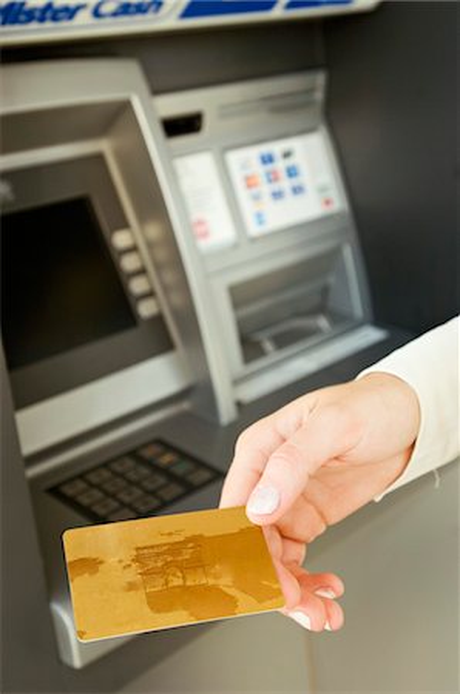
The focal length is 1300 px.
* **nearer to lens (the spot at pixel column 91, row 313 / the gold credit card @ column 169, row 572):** gold credit card @ column 169, row 572
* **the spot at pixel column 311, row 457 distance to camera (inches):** 23.3
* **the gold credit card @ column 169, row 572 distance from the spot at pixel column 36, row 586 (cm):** 9.9
